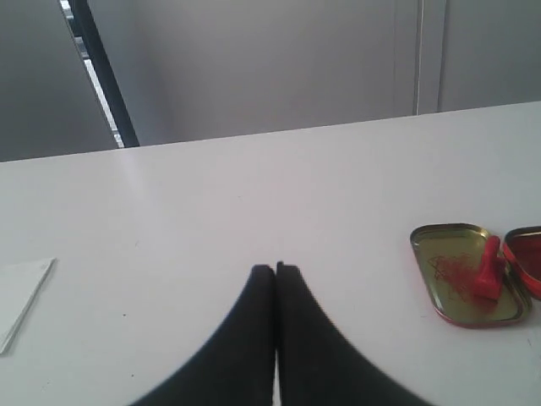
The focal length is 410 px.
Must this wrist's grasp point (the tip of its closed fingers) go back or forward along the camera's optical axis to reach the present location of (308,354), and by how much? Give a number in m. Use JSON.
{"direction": "back", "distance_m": 0.046}

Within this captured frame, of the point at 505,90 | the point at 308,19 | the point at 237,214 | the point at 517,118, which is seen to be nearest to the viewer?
the point at 237,214

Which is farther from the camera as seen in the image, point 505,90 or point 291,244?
point 505,90

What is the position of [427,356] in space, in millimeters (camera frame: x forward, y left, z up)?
(350, -132, -143)

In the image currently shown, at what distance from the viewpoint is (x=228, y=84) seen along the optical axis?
0.985 m

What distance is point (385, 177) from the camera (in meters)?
0.596

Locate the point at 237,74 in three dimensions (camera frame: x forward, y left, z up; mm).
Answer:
(971, 73, 257)

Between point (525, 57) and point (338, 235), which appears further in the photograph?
point (525, 57)

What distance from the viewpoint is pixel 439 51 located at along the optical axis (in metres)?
0.933

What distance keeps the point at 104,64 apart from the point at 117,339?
2.356 feet

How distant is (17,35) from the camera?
0.897 metres

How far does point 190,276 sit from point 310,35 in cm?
64.7

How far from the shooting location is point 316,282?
43.7 centimetres

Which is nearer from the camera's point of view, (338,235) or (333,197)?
(338,235)

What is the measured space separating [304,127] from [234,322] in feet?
3.105

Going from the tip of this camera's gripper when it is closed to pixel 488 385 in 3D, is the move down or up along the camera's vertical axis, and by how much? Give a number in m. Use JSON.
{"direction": "down", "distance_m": 0.122}

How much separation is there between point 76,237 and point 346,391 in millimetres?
583

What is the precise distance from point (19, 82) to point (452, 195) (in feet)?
3.071

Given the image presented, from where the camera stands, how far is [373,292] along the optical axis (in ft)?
1.362

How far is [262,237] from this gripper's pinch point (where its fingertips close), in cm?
39.7

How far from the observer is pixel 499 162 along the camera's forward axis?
584 mm

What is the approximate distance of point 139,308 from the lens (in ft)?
1.449

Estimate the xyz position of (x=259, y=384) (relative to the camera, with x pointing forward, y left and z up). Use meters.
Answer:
(0.064, 0.002, -0.031)

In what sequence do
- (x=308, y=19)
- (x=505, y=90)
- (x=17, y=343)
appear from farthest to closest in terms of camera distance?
(x=505, y=90), (x=308, y=19), (x=17, y=343)

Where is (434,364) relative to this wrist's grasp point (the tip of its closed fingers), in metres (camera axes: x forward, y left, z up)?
(0.223, -0.133, -0.115)

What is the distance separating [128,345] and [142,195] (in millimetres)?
286

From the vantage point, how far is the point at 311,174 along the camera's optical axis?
24.85 inches
